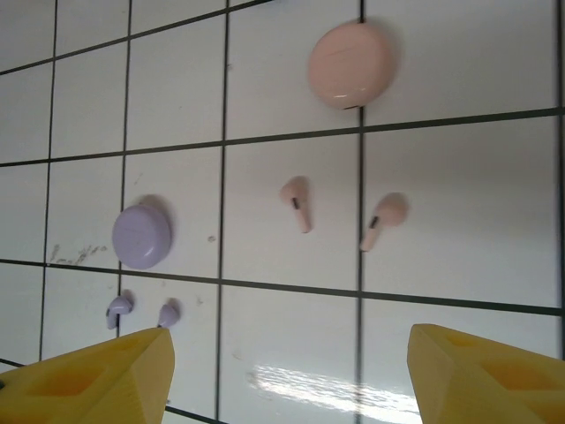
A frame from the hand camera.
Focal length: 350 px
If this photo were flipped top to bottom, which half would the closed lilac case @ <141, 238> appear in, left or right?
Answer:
left
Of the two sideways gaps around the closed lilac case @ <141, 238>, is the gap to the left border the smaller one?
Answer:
yes
